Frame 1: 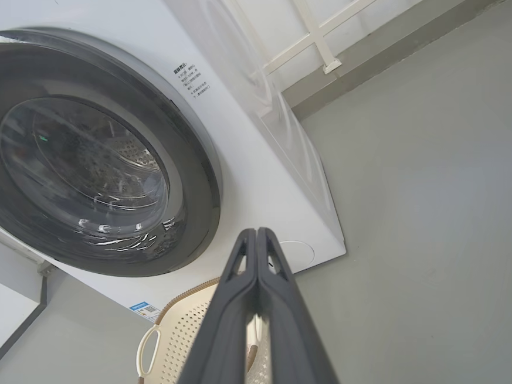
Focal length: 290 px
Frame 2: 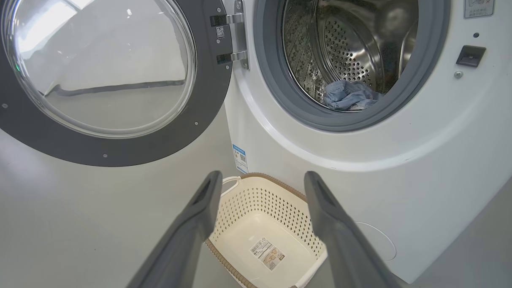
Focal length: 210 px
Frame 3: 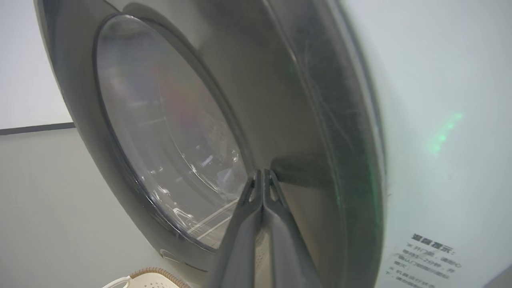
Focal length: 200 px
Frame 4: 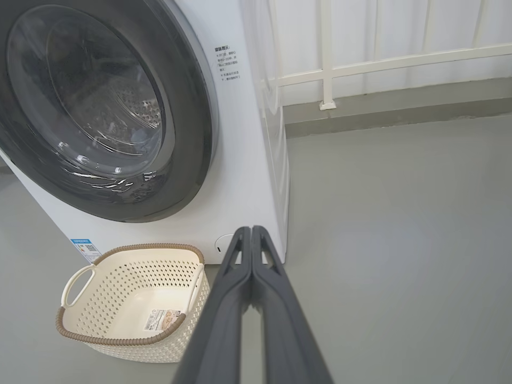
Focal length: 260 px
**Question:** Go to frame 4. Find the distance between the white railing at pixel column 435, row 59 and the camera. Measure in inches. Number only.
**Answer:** 38.4

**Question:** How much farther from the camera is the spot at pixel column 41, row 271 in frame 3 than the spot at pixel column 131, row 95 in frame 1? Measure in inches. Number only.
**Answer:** 6.5

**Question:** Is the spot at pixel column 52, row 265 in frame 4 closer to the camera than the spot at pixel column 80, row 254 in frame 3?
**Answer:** no

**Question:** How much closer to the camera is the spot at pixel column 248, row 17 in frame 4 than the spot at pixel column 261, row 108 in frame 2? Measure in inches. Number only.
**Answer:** 6.5

